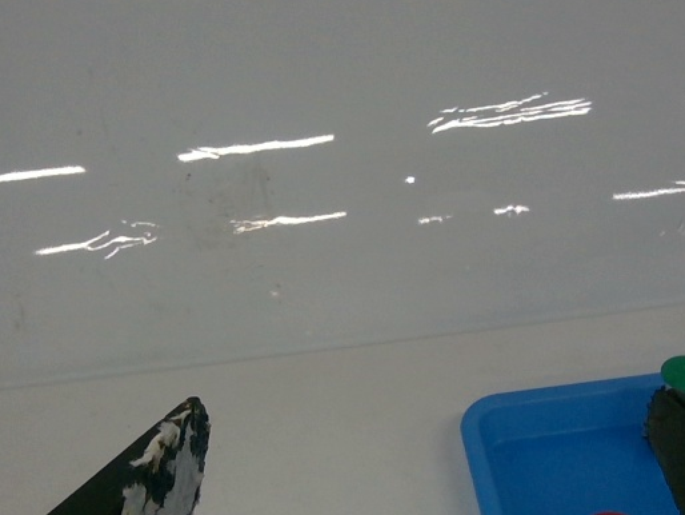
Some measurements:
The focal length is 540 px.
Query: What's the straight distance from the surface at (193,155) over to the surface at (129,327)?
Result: 18.9 cm.
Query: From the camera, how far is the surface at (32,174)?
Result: 55.1 cm.
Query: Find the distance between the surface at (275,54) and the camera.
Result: 52.1 cm.
